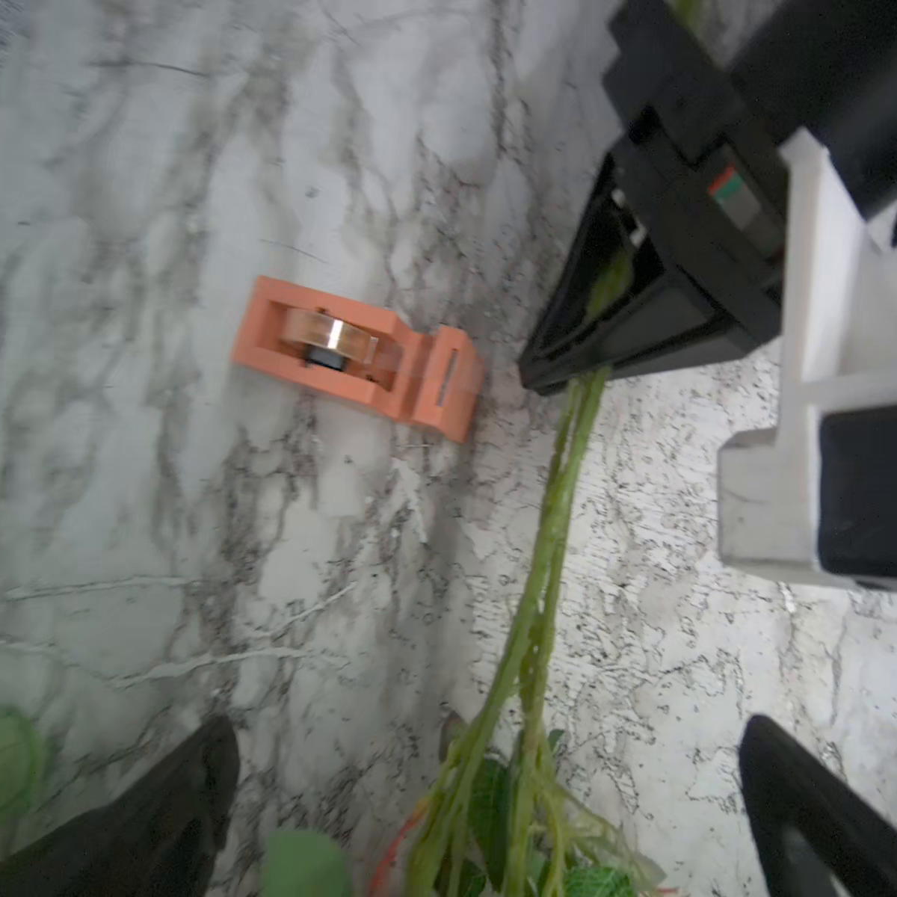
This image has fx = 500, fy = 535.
- How far away from the fingertips is the orange tape dispenser? Measure in inches.
- 7.0 in
